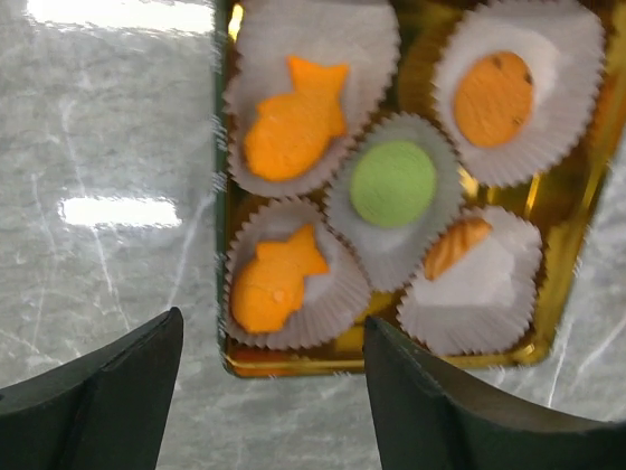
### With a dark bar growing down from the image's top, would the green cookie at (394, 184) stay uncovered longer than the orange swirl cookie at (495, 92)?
yes

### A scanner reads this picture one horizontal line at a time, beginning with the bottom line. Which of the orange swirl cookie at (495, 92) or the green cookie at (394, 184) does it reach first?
the green cookie

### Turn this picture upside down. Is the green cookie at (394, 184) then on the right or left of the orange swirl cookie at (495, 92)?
right

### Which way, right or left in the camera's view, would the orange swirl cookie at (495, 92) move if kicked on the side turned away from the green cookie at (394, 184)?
left

